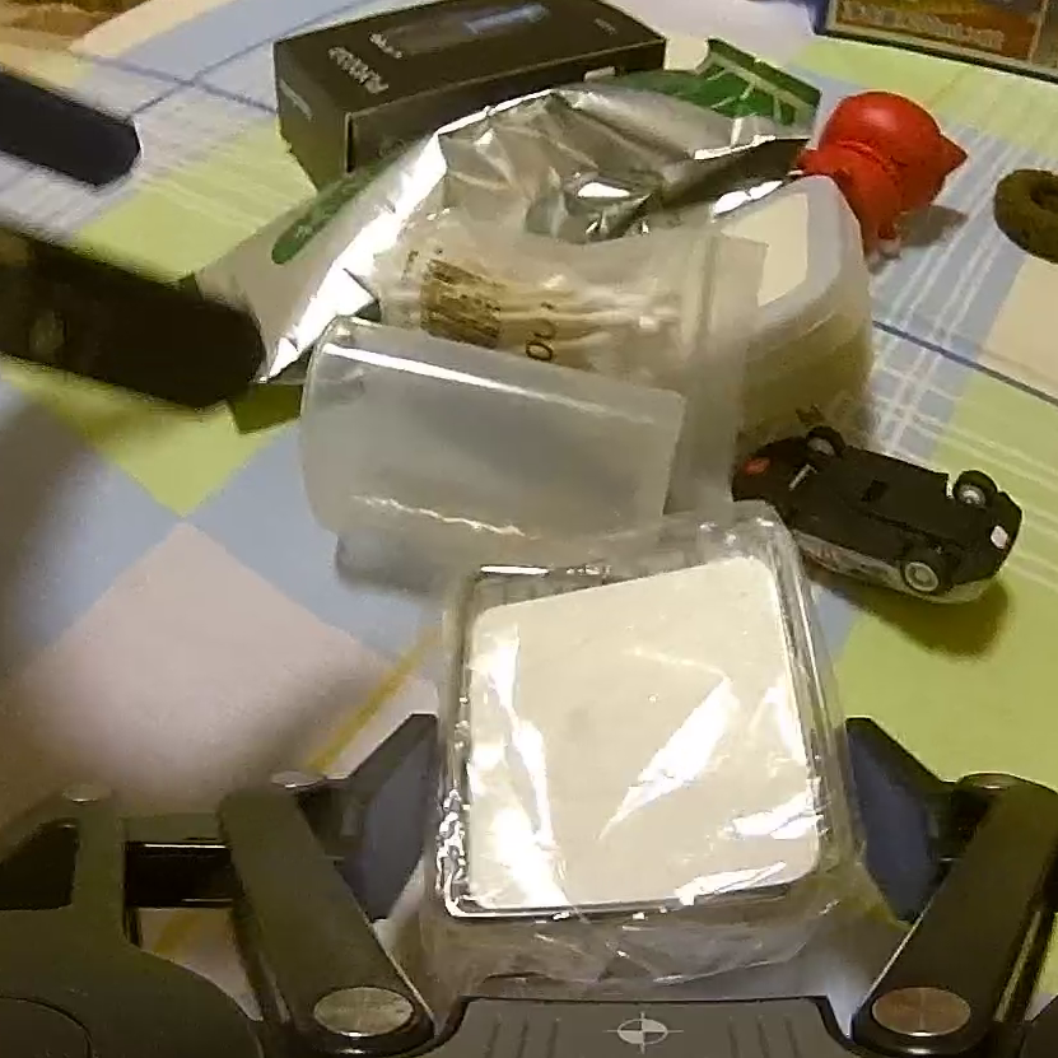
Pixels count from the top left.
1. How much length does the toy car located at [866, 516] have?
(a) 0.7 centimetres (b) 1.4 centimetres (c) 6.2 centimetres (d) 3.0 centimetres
c
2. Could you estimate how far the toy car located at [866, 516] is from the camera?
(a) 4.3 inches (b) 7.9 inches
b
